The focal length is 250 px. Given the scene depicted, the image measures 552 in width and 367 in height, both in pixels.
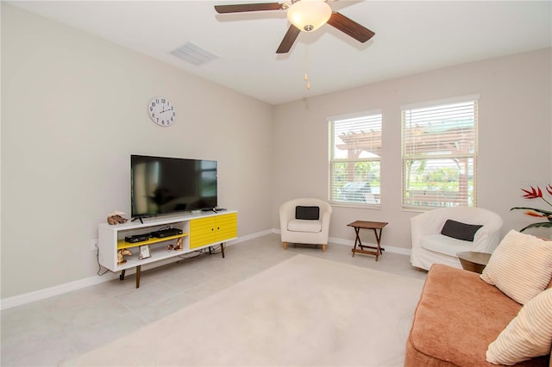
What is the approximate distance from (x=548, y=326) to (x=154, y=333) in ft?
7.62

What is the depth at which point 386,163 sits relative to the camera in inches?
167

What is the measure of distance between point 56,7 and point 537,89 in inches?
220

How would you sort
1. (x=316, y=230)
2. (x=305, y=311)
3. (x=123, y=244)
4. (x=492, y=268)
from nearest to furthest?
(x=492, y=268) → (x=305, y=311) → (x=123, y=244) → (x=316, y=230)

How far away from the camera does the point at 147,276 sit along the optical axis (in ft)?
10.4

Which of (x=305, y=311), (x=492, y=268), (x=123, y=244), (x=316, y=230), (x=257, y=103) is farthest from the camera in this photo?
(x=257, y=103)

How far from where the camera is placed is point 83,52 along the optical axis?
283cm

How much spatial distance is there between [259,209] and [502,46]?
4534 mm

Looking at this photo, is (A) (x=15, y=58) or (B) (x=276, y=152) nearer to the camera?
(A) (x=15, y=58)

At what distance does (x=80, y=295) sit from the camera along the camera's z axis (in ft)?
8.69

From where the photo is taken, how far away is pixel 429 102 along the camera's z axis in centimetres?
382

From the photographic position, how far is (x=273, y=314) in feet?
7.29

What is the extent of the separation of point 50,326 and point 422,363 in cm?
277

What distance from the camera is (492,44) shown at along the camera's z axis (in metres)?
3.06

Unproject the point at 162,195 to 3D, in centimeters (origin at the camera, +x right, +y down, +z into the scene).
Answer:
(-149, 15, 325)

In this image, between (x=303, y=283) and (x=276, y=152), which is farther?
(x=276, y=152)

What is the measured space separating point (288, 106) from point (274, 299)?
4.12m

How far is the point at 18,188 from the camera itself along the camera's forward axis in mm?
2432

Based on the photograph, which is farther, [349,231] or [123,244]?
[349,231]

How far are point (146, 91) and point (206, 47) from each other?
1.04m

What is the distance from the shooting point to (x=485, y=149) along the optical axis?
3.48 metres

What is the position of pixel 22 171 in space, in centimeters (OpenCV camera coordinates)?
(-251, -12, 246)

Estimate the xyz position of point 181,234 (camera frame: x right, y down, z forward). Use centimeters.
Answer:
(-127, 69, 333)
